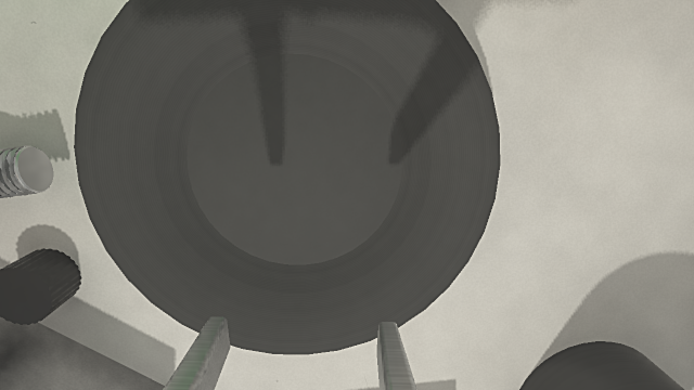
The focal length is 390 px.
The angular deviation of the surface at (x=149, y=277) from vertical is 66 deg.
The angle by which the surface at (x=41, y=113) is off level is 0 deg.
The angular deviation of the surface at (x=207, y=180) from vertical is 90 deg.
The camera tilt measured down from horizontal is 75 deg.
